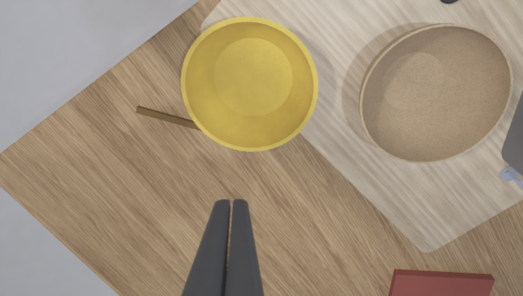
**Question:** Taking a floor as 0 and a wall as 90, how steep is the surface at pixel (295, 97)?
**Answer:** 57 deg.

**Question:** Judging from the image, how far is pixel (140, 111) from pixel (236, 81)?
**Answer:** 0.132 m.

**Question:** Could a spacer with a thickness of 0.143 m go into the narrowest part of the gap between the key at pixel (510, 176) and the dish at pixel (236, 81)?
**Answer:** Yes.

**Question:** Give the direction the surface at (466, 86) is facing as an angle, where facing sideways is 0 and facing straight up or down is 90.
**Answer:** 39 deg.

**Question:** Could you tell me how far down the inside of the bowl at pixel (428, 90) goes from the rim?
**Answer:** 0.065 m.

